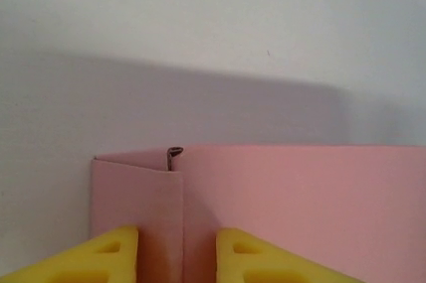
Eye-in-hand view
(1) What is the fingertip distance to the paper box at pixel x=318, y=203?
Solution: Approx. 5.1 centimetres
